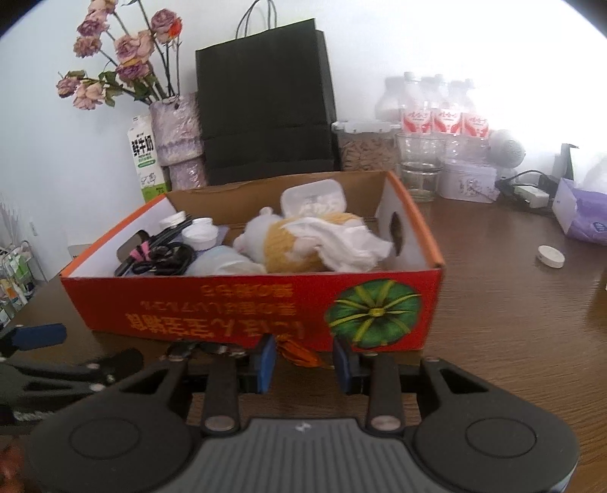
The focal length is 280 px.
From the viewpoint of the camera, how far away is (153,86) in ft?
1.414

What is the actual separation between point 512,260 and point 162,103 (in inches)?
25.69

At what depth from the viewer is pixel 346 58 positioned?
441 mm

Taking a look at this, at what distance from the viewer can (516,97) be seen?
0.378 metres

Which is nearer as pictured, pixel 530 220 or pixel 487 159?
pixel 530 220

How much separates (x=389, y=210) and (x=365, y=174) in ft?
0.218

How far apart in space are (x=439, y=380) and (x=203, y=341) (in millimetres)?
182

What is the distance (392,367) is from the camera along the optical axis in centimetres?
8.3

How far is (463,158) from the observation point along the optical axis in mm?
436

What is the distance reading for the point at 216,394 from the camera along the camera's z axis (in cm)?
6.6

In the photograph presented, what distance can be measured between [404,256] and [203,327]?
166mm

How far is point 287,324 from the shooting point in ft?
0.597

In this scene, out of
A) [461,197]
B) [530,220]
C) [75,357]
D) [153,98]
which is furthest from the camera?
[153,98]

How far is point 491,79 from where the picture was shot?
0.378 meters

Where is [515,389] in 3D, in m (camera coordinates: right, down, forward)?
(0.145, 0.079, 0.141)

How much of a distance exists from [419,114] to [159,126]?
52.1 centimetres

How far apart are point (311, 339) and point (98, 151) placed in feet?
3.094

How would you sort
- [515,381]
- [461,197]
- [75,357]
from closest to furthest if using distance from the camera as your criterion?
[515,381]
[75,357]
[461,197]

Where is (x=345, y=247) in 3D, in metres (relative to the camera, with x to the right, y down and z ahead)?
(0.030, -0.019, 0.205)

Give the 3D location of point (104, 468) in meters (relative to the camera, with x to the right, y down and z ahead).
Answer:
(-0.038, 0.037, 0.033)

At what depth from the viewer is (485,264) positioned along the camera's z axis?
0.868 ft

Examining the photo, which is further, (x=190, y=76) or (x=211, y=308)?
(x=190, y=76)

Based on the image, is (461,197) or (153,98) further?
(153,98)
